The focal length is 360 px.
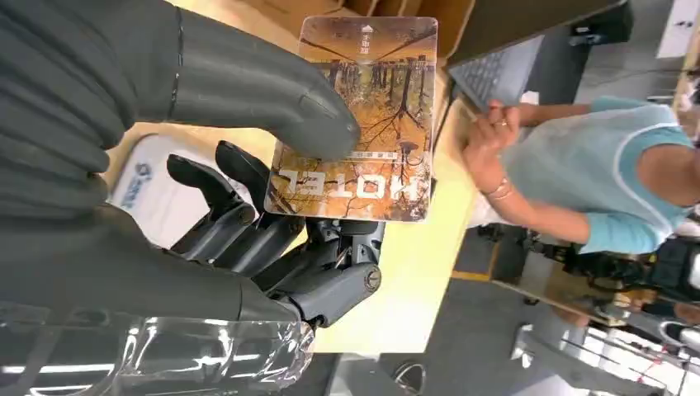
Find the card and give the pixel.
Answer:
(364,115)

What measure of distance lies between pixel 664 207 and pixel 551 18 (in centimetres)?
62.6

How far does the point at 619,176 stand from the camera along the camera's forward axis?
2.535ft

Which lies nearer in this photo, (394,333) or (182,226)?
(182,226)

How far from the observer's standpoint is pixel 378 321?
1.855 feet

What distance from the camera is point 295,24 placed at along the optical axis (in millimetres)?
361

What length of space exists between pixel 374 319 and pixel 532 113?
2.502 feet

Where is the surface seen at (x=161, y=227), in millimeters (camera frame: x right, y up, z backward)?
(-154, -22, -289)

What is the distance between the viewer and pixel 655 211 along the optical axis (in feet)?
2.438

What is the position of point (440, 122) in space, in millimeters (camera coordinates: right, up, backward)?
(141, 123, -561)

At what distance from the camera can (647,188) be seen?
2.458ft

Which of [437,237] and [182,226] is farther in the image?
[437,237]

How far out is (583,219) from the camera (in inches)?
30.20

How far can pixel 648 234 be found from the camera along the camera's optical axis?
75.8 centimetres

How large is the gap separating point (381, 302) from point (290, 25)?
40.8cm

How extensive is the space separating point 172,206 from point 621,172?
0.883m

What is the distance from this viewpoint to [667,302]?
1541mm

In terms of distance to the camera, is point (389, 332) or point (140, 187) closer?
point (140, 187)
